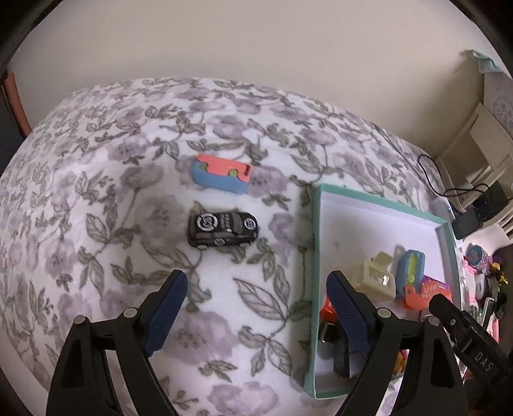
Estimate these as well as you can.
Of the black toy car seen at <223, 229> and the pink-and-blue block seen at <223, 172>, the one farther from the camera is the pink-and-blue block.
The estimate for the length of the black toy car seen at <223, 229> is 3 in.
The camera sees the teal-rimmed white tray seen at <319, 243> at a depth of 7 in.
